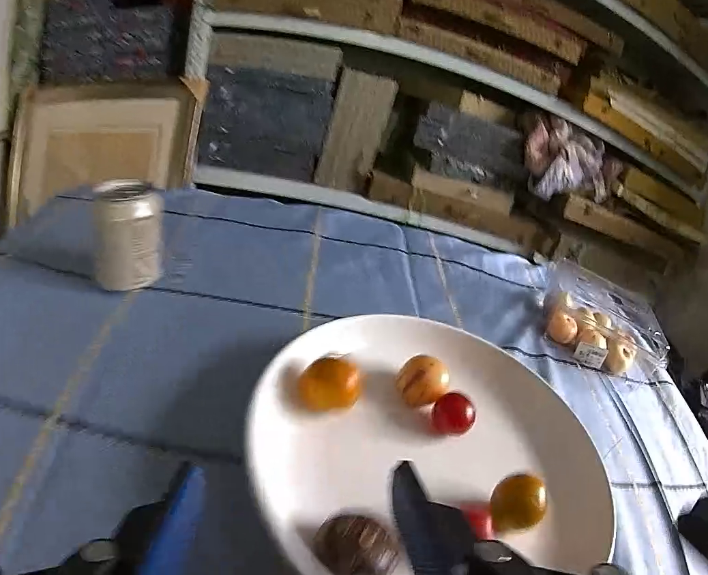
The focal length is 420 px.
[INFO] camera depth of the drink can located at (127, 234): 30.3 cm.
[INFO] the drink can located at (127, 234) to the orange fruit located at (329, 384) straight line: 20.3 cm.
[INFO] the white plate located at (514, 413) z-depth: 31.1 cm.
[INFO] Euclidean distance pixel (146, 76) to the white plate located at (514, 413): 136.6 cm.
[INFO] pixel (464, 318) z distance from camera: 43.6 cm.
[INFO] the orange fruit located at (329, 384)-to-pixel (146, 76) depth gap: 86.0 cm.
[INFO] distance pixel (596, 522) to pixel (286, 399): 22.6 cm.
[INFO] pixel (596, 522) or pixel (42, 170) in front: Pixel (596, 522).
